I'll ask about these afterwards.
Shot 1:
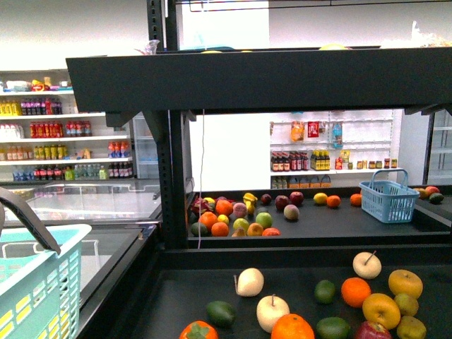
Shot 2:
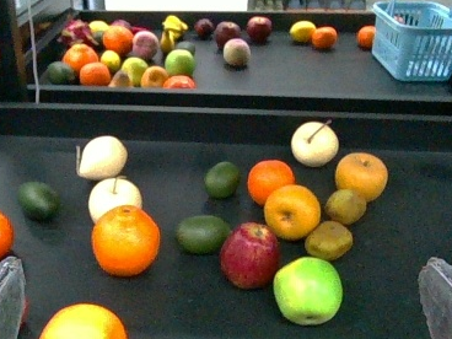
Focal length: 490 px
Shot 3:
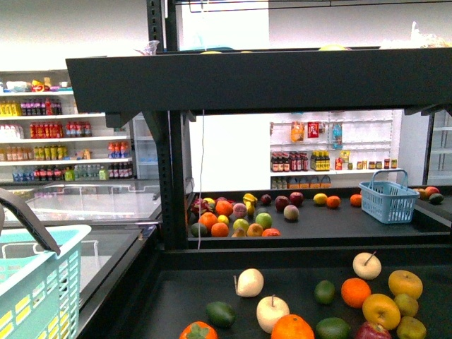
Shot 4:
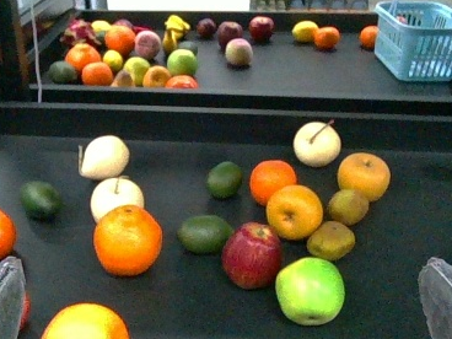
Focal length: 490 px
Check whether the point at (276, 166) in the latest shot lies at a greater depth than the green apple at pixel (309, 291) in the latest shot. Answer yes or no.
Yes

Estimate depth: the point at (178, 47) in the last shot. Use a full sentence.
The camera sees the point at (178, 47) in the last shot at a depth of 161.2 cm.

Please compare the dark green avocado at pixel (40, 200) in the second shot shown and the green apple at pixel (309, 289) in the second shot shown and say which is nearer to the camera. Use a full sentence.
Of the dark green avocado at pixel (40, 200) in the second shot shown and the green apple at pixel (309, 289) in the second shot shown, the lower depth value goes to the green apple.

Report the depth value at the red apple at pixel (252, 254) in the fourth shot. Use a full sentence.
Along the camera's viewing axis, the red apple at pixel (252, 254) in the fourth shot is 65.2 cm out.

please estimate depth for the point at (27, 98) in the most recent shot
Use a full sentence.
The point at (27, 98) in the most recent shot lies at roughly 105.4 cm from the camera.

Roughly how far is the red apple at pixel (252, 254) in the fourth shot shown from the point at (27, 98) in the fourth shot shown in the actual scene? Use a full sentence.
The direct distance between the red apple at pixel (252, 254) in the fourth shot shown and the point at (27, 98) in the fourth shot shown works out to 68.0 cm.

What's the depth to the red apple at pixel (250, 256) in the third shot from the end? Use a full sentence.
The estimated depth of the red apple at pixel (250, 256) in the third shot from the end from the camera is 65.2 cm.

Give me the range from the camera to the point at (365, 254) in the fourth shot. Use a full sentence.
The point at (365, 254) in the fourth shot is at a depth of 76.1 cm.

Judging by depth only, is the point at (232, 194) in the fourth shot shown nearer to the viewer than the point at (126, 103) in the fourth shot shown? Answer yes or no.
Yes

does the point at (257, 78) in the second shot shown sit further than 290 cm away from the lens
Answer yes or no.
No

